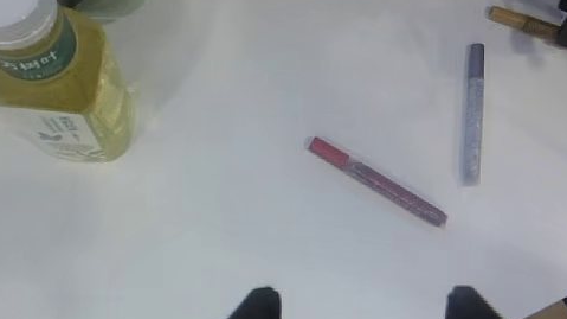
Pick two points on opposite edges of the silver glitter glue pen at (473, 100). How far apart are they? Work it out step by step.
True span: about 12.8 cm
Edge pixels: (469, 185), (477, 44)
Span in pixels = sqrt((477 - 469)^2 + (185 - 44)^2) = 141 px
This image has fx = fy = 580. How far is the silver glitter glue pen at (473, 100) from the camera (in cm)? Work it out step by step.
Distance from the camera = focal length * true span / span in pixels = 580 * 12.8 / 141 = 52.7 cm
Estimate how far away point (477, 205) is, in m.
0.504
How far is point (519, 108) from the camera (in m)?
0.534
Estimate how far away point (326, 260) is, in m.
0.464
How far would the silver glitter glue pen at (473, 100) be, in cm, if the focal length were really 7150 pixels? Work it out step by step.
Distance from the camera = focal length * true span / span in pixels = 7150 * 12.8 / 141 = 649.1 cm
